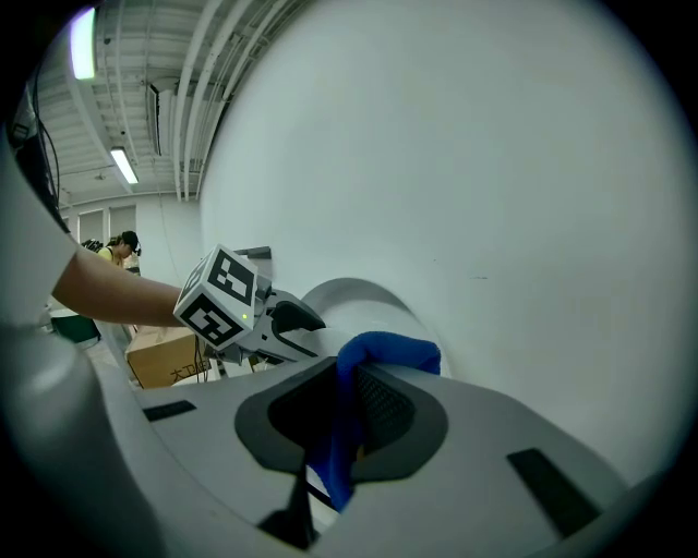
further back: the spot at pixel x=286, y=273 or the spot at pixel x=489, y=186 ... the spot at pixel x=286, y=273
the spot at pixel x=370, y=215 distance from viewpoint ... 0.303 m
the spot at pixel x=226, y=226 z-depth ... 1.027 m
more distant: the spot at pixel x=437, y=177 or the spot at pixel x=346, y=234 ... the spot at pixel x=346, y=234
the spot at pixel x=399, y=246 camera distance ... 0.276 m
